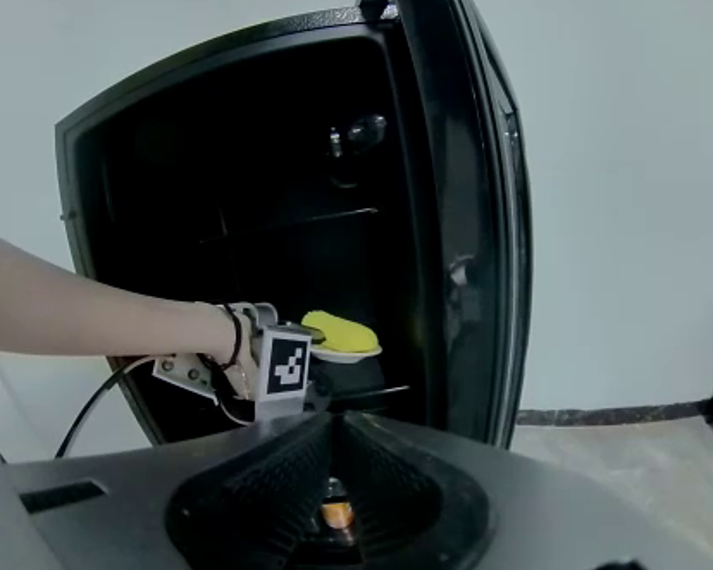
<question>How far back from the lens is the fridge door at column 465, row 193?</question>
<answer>about 16.0cm</answer>
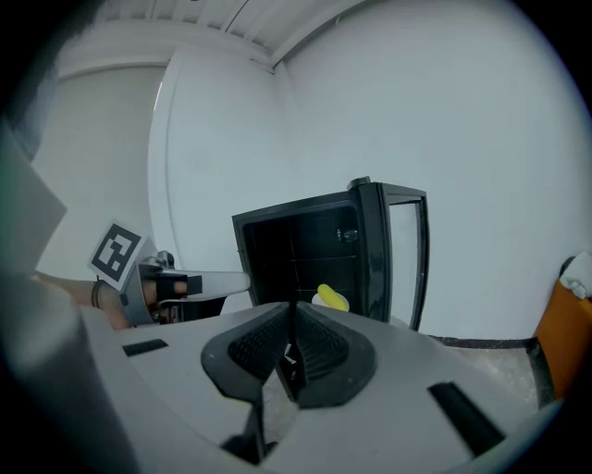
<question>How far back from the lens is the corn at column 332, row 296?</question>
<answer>about 48.2cm</answer>
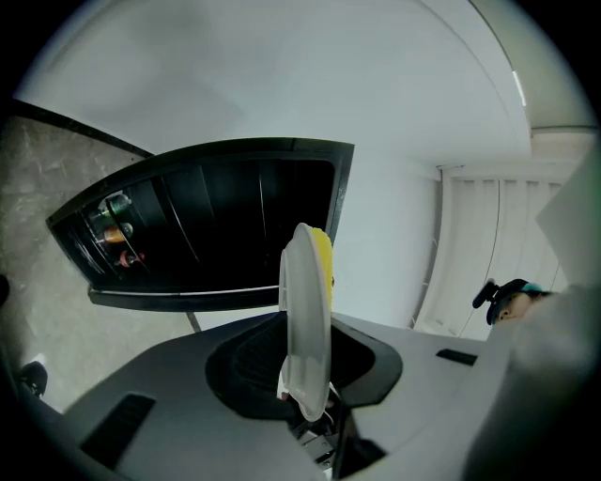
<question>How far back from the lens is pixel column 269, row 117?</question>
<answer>about 59.3cm</answer>
